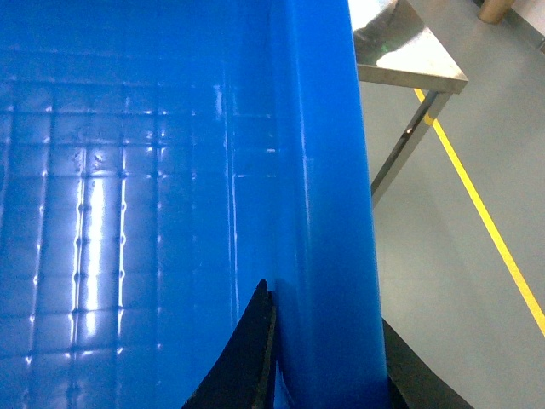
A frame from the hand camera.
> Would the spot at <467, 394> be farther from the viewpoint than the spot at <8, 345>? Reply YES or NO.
YES
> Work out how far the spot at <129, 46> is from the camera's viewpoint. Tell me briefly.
Close to 232 mm.
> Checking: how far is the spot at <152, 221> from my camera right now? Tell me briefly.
It's roughly 210 mm from the lens.
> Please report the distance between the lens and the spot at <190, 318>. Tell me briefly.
About 201 mm from the camera.
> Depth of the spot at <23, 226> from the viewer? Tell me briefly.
Close to 203 mm.
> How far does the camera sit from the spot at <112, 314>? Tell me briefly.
About 195 mm from the camera.
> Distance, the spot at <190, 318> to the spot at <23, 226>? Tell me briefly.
It comes to 115 mm.
